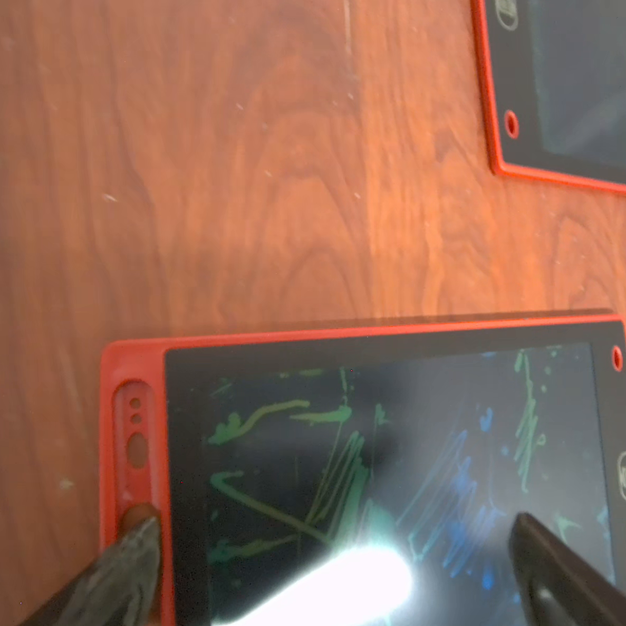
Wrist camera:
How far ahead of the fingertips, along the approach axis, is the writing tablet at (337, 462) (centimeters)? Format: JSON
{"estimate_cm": 1.7}

